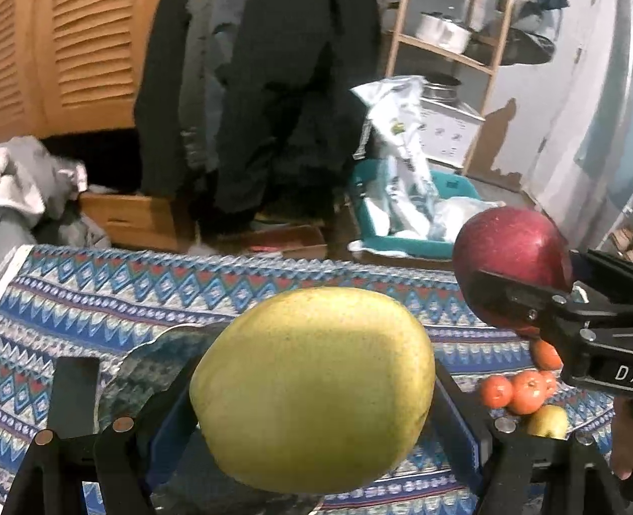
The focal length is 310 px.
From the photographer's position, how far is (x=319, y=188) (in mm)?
696

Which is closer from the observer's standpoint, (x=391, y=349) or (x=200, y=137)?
(x=391, y=349)

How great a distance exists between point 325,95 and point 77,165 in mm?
753

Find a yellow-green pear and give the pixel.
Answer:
(312, 396)

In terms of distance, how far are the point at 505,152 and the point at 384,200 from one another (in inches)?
58.10

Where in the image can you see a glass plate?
(149, 366)

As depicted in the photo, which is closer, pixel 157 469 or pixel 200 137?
pixel 157 469

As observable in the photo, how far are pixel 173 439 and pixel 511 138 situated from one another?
2019 millimetres

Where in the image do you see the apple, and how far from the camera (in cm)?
(511, 261), 12.7 cm

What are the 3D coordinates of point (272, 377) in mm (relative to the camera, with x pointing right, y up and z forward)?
(-11, -29, 71)

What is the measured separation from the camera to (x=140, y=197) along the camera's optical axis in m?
0.733

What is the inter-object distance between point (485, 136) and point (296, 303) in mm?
1882

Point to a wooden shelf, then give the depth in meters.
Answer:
[447,54], 0.616 meters

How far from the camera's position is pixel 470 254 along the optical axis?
0.465 ft

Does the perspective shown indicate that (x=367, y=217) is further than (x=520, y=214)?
Yes

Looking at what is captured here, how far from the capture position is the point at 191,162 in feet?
1.891

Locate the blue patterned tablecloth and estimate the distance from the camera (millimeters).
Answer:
[113,291], 358 millimeters

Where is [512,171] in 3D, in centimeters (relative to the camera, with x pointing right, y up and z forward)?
(125.6, 57.3, 164.7)

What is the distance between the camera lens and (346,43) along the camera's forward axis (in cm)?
47.9

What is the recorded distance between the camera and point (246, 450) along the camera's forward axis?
2.64 inches

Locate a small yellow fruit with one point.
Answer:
(548, 422)

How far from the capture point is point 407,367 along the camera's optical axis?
0.076 meters

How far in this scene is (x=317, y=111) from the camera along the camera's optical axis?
58.1 cm
